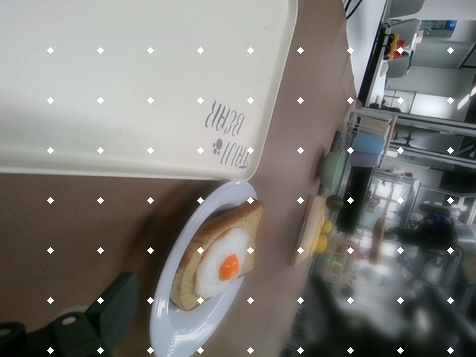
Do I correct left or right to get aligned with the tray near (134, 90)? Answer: left
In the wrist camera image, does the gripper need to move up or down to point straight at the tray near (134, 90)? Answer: up
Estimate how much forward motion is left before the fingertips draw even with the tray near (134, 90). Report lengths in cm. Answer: 6 cm
